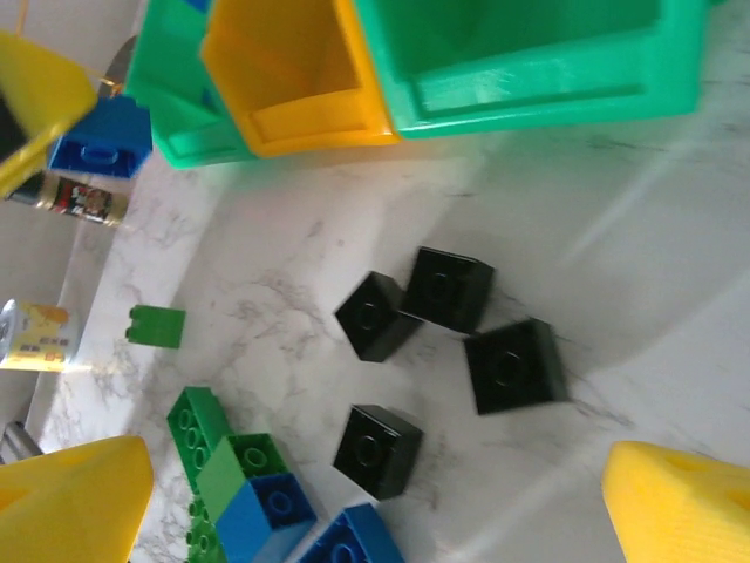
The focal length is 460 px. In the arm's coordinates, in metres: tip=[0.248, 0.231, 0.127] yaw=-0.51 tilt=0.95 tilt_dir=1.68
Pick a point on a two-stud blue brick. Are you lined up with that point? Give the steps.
Two-stud blue brick: pixel (358, 538)
Where the gripper would land if lowered straight down: (565, 446)
Error right in the image: about -0.086 m
Error up in the image: about -0.041 m
Image right, in the arm's axes = (cos(yaw), sin(yaw)) = (cos(-0.51), sin(-0.51)) = (0.873, -0.488)
Image up, in the arm's axes = (-sin(yaw), cos(yaw)) = (0.488, 0.873)
Move = error right * image right + error up * image up = -0.086 * (0.873, -0.488) + (-0.041) * (0.488, 0.873) = (-0.095, 0.006) m
New position = tip + move = (0.248, 0.231) + (-0.095, 0.006) = (0.153, 0.237) m
Distance to move = sqrt((-0.095)^2 + 0.006^2) = 0.095 m
Lined up (within 0.02 m)? 0.095 >= 0.02, so no
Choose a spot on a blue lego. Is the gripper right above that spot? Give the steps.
Blue lego: pixel (108, 143)
Where the gripper would land if lowered straight down: (565, 446)
Error right in the image: about -0.113 m
Error up in the image: about 0.109 m
Image right, in the arm's axes = (cos(yaw), sin(yaw)) = (cos(-0.51), sin(-0.51)) = (0.873, -0.488)
Image up, in the arm's axes = (-sin(yaw), cos(yaw)) = (0.488, 0.873)
Move = error right * image right + error up * image up = -0.113 * (0.873, -0.488) + 0.109 * (0.488, 0.873) = (-0.045, 0.150) m
New position = tip + move = (0.248, 0.231) + (-0.045, 0.150) = (0.203, 0.381) m
Distance to move = sqrt((-0.045)^2 + 0.150^2) = 0.157 m
Lined up (within 0.02 m)? 0.157 >= 0.02, so no
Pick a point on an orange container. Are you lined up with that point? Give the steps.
Orange container: pixel (290, 67)
Where the gripper would land if lowered straight down: (565, 446)
Error right in the image: about -0.141 m
Error up in the image: about 0.234 m
Image right, in the arm's axes = (cos(yaw), sin(yaw)) = (cos(-0.51), sin(-0.51)) = (0.873, -0.488)
Image up, in the arm's axes = (-sin(yaw), cos(yaw)) = (0.488, 0.873)
Move = error right * image right + error up * image up = -0.141 * (0.873, -0.488) + 0.234 * (0.488, 0.873) = (-0.009, 0.273) m
New position = tip + move = (0.248, 0.231) + (-0.009, 0.273) = (0.239, 0.504) m
Distance to move = sqrt((-0.009)^2 + 0.273^2) = 0.273 m
Lined up (within 0.02 m)? 0.273 >= 0.02, so no
